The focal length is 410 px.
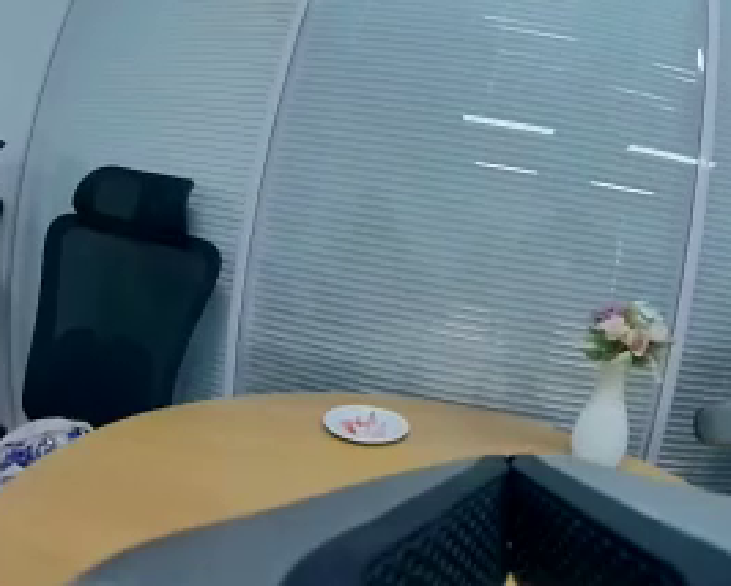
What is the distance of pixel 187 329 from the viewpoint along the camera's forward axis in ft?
3.39

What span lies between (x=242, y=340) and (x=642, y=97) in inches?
47.25

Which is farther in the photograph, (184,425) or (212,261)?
(212,261)

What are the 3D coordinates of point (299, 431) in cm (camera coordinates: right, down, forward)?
(-11.9, 24.0, 73.8)

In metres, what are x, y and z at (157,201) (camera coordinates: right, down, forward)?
(-0.540, -0.220, 1.051)

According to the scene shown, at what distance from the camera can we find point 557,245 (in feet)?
2.85

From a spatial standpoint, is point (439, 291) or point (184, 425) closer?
point (184, 425)

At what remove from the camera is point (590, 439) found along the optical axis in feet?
2.12

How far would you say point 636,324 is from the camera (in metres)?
0.58

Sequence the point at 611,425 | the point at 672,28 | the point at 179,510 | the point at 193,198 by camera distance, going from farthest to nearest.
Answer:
1. the point at 193,198
2. the point at 672,28
3. the point at 611,425
4. the point at 179,510

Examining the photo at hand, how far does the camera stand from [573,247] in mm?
857

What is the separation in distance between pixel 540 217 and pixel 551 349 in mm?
315

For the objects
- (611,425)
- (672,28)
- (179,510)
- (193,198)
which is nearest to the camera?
(179,510)

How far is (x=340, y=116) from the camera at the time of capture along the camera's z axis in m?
1.00

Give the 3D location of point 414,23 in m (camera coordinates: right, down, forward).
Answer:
(0.092, -0.683, 0.919)

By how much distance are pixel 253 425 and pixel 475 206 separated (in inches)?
25.53

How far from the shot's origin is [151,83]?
1.16 meters

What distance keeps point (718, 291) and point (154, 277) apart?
1387 millimetres

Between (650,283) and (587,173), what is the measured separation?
0.31 m

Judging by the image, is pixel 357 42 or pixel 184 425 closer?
pixel 184 425

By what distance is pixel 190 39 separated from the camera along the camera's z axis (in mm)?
1115

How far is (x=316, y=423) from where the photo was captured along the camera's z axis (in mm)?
780

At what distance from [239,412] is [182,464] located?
7.98 inches
